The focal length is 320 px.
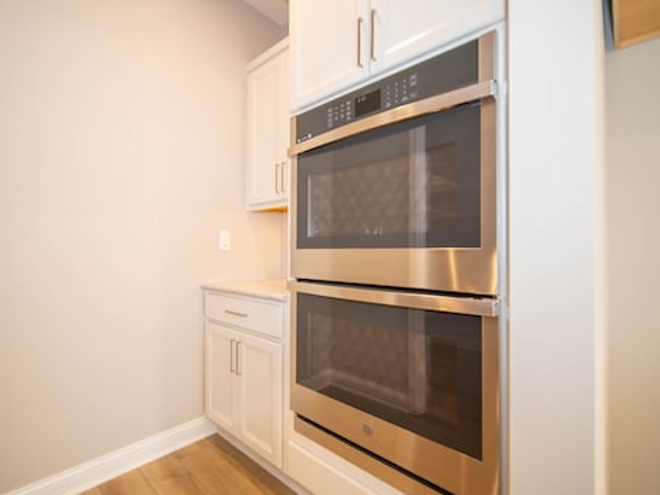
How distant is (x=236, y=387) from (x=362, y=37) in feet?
5.31

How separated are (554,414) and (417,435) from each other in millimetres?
354

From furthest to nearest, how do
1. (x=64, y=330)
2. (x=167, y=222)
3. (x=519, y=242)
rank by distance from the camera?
(x=167, y=222) → (x=64, y=330) → (x=519, y=242)

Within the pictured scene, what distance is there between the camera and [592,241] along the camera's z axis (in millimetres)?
755

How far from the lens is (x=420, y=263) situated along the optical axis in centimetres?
96

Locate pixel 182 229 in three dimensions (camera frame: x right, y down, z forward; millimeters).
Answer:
(-864, -103, 1704)

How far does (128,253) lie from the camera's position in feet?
4.83

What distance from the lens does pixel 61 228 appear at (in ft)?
4.08

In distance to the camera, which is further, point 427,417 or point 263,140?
point 263,140

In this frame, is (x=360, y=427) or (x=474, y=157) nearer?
(x=474, y=157)

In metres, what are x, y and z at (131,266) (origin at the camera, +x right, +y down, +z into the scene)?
(-1.04, 0.10, 1.48)

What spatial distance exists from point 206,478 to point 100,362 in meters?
0.76

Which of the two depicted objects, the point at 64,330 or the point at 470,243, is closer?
the point at 470,243

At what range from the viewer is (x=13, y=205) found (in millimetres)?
1106

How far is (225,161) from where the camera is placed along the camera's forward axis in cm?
192

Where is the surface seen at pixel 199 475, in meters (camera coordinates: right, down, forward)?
(-0.64, 1.10, 1.45)

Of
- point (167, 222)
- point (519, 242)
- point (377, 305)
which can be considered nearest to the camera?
point (519, 242)

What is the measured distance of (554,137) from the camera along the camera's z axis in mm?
789

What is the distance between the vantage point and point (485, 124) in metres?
0.88

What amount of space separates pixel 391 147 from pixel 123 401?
1.69m

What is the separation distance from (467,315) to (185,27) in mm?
2042

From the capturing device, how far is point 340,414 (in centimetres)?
114

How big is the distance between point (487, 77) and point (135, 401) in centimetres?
195
